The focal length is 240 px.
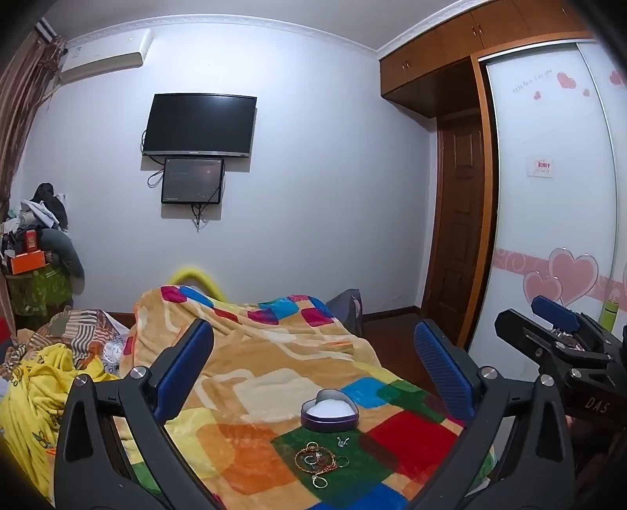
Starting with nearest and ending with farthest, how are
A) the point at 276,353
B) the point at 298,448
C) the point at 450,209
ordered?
the point at 298,448 → the point at 276,353 → the point at 450,209

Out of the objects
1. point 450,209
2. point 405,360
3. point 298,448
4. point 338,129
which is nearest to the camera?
point 298,448

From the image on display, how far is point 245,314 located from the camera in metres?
0.940

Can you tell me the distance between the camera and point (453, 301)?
6.118 ft

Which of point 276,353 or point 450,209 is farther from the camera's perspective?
point 450,209

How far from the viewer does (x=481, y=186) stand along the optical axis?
5.157ft

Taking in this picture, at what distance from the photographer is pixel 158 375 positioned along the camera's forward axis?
0.215 feet

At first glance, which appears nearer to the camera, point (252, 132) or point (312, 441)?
point (312, 441)

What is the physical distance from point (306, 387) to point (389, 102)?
2.228m

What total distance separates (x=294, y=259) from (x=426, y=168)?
1559mm

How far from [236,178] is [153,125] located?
27.52 inches

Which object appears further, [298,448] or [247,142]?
[247,142]

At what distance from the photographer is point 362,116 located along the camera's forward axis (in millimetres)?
1724

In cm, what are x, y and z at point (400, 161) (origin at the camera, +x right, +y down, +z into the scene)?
(76.7, -81.3, 193.8)

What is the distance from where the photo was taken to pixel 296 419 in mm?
360

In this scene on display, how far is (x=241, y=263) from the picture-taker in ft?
5.216

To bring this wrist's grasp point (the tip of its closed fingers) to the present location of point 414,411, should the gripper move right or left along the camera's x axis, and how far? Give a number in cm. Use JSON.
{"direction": "right", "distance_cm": 19.8}

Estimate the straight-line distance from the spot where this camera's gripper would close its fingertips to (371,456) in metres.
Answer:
0.325

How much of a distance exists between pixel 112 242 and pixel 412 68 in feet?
8.251

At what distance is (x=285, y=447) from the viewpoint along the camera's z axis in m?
0.287

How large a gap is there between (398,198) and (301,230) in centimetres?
93.7

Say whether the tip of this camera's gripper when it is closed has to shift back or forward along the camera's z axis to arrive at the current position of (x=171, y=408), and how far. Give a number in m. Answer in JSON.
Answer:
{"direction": "back", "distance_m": 0.067}

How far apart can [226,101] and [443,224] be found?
205.2 centimetres

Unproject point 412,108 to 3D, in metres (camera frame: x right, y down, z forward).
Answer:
(0.940, -1.376, 1.851)

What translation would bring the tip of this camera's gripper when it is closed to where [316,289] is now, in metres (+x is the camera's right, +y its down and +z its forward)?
(0.017, 0.247, 1.716)

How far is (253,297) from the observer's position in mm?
1666

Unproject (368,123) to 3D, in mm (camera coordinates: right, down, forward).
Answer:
(455, -1068, 1757)
